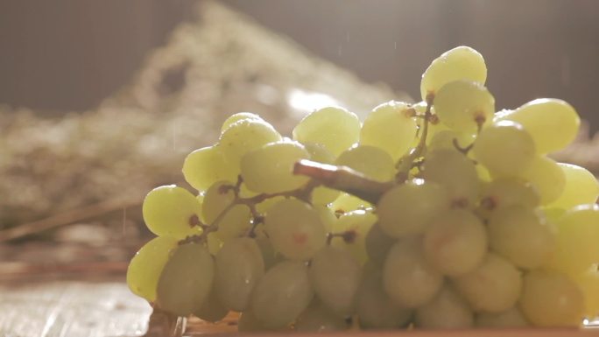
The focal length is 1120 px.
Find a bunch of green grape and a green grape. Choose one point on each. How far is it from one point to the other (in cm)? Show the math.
Bunch of green grape: pixel (393, 239), depth ≈ 34.5 cm
Green grape: pixel (546, 122), depth ≈ 35.3 cm
Gap in the image plane ≈ 6.1 cm
Depth gap = 35.3 - 34.5 = 0.8 cm
Total distance = √(gap in the image plane² + depth gap²) = √(6.1² + 0.8²) = 6.2 cm
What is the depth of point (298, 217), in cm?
34.5
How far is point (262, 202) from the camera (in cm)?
37.2
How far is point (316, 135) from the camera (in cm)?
39.5
